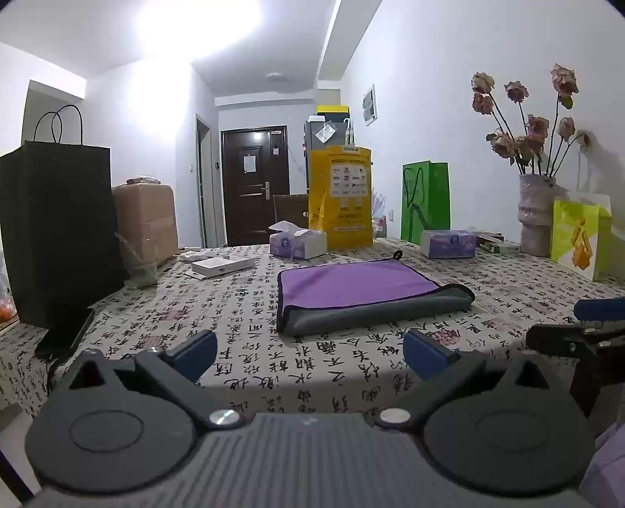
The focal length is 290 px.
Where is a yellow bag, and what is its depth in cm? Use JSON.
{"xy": [339, 200], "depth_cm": 80.3}
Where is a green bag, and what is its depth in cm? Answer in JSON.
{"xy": [426, 180], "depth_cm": 81.7}
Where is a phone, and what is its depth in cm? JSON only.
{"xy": [72, 332], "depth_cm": 31.5}
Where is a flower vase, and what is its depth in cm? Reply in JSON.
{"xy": [539, 189], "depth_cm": 60.8}
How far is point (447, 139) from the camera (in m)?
1.289
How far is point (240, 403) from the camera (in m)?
0.250
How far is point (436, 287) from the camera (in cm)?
47.6
